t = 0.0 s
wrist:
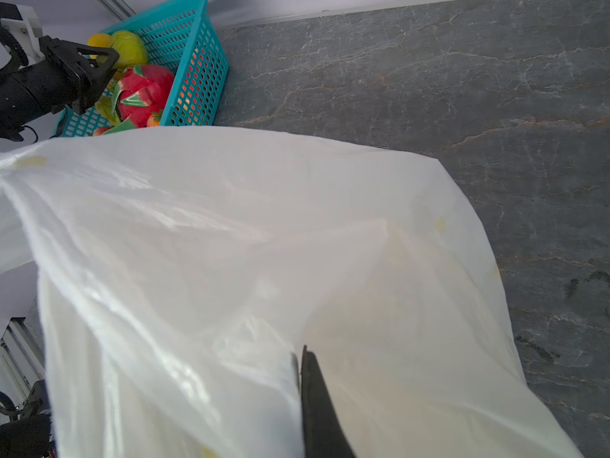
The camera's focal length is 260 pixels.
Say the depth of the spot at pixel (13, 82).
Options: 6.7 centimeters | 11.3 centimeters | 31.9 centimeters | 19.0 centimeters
31.9 centimeters
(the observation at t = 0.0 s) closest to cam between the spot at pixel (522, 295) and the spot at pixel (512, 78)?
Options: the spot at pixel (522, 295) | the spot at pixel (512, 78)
the spot at pixel (522, 295)
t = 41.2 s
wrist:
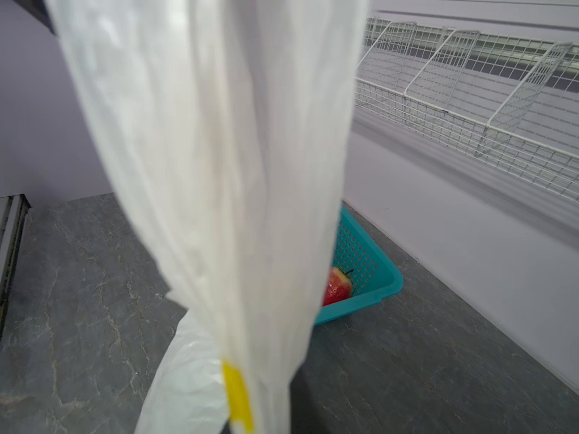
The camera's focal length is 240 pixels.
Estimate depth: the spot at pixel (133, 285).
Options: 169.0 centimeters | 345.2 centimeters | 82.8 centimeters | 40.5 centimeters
40.5 centimeters
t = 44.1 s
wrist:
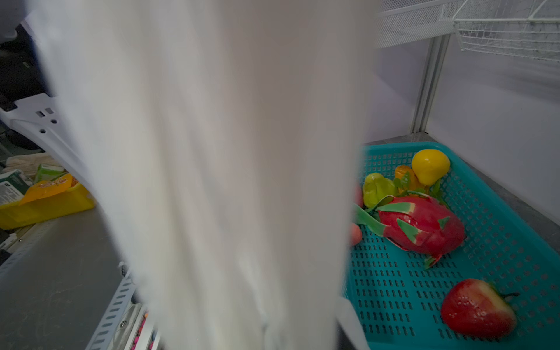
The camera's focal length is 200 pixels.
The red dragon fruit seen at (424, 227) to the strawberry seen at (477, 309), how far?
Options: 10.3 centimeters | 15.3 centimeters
10.3 centimeters
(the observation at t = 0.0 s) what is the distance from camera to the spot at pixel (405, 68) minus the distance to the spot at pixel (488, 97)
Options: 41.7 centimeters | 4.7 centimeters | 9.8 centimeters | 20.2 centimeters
4.7 centimeters
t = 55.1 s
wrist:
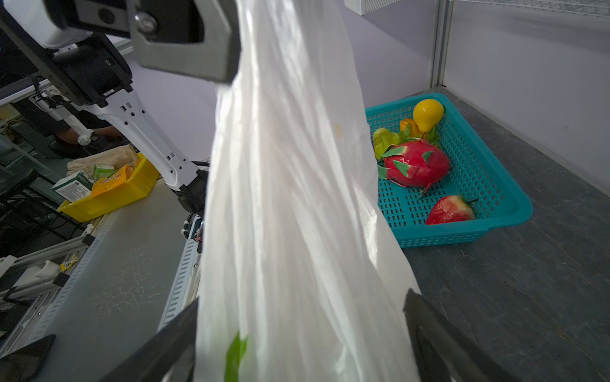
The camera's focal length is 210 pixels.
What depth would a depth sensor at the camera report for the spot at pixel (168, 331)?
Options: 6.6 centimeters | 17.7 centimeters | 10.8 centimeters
6.6 centimeters
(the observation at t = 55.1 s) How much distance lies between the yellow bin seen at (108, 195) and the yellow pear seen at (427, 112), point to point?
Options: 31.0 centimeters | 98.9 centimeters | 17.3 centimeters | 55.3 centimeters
98.9 centimeters
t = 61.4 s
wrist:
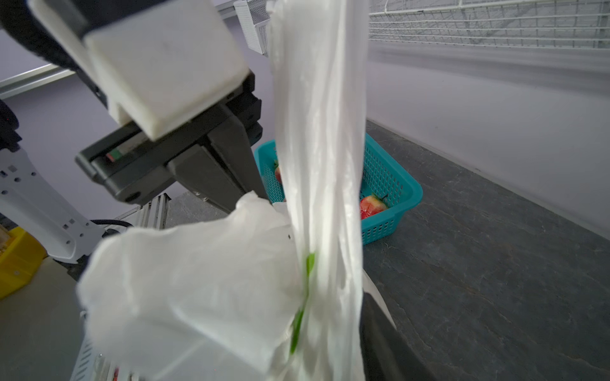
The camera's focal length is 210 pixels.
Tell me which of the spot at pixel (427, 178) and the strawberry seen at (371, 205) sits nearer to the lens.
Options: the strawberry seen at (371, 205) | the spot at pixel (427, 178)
the strawberry seen at (371, 205)
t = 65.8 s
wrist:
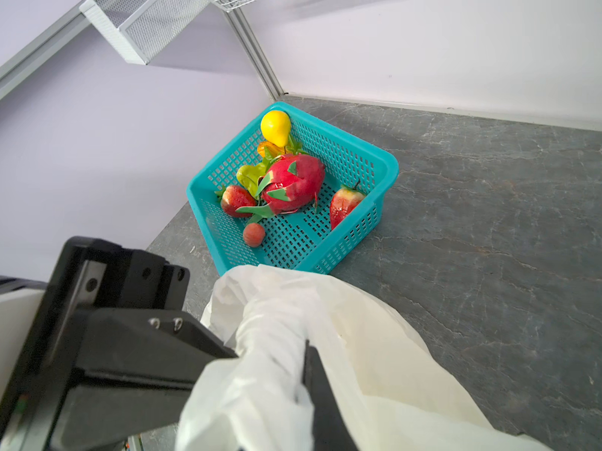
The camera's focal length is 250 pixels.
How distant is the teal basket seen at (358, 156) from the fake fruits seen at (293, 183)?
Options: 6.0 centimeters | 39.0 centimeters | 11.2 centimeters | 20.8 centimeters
11.2 centimeters
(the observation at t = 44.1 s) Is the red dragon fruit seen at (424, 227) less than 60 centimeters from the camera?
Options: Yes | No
Yes
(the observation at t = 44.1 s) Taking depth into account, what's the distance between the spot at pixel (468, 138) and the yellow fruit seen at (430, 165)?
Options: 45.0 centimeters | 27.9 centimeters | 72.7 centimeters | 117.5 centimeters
27.9 centimeters
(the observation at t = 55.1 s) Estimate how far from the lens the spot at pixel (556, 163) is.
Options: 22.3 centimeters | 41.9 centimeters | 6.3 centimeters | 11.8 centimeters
41.9 centimeters
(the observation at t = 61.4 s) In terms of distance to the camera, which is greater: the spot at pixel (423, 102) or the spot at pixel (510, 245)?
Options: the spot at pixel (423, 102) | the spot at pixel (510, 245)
the spot at pixel (423, 102)
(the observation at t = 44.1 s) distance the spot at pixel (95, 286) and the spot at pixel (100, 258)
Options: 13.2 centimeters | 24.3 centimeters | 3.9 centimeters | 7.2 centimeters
7.2 centimeters
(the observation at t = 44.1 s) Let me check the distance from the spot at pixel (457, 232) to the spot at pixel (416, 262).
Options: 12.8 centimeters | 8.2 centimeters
8.2 centimeters
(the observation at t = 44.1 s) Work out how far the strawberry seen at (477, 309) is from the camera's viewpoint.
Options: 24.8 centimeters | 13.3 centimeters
24.8 centimeters
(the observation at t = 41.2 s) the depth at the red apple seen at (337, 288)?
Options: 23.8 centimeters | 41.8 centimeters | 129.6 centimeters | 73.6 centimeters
41.8 centimeters
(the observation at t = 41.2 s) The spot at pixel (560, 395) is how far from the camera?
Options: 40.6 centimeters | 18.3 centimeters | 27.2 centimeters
40.6 centimeters
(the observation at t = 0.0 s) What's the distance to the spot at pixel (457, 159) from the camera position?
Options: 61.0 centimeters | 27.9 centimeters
27.9 centimeters
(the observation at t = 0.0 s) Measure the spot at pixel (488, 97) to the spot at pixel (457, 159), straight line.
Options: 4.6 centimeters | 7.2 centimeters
7.2 centimeters
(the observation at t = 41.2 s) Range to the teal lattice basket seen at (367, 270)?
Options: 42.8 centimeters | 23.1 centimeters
42.8 centimeters
